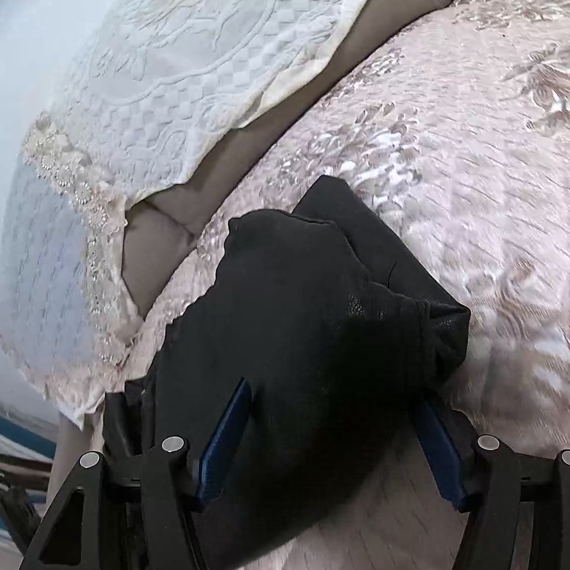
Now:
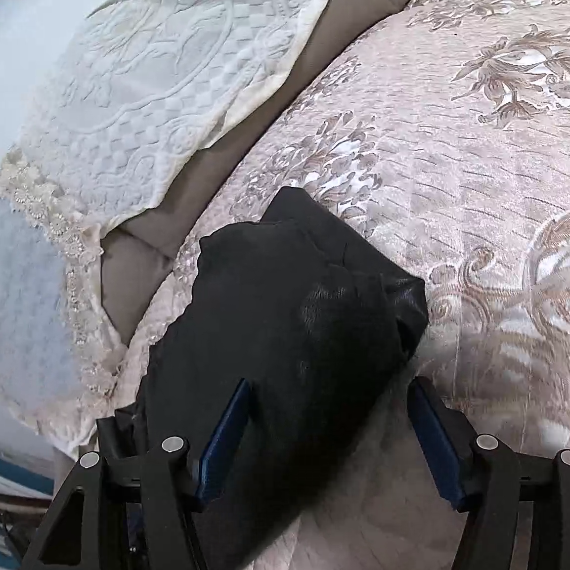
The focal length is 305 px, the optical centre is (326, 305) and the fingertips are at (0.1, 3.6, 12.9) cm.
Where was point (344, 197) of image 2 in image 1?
[381, 189]
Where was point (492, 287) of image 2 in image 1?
[530, 303]
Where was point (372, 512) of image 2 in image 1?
[376, 521]
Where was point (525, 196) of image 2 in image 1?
out of view
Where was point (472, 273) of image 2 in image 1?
[511, 285]
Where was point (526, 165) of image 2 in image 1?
out of view
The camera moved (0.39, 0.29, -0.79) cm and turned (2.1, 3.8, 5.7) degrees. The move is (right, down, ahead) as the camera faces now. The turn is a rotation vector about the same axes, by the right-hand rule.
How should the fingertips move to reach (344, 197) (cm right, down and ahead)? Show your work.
Match in image 1: (381, 189)
Lens distortion: small
Without the rotation = (381, 189) rotated by (-2.1, -3.8, -5.7) degrees = (349, 199)
Parallax in x = 349 - 344 = 5 px, too small to triangulate
Depth by eye ≈ 21.3 cm
Right of the camera ≈ 1.4 cm
Down from the camera ≈ -7.9 cm
From the fingertips = (right, down, depth) - fingertips = (1.4, -7.9, 21.3) - (0.1, 3.6, 12.9) = (1.3, -11.5, 8.4) cm
Is that point where the fingertips would close? no
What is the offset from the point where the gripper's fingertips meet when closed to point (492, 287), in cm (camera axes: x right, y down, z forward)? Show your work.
Match in image 1: (530, 303)
Lens distortion: too large to triangulate
Depth by eye ≈ 11.6 cm
Right of the camera ≈ 7.1 cm
Down from the camera ≈ -0.8 cm
From the fingertips = (right, down, depth) - fingertips = (7.1, -0.8, 11.6) - (0.1, 3.6, 12.9) = (7.0, -4.4, -1.3) cm
Is that point where the fingertips would close? no
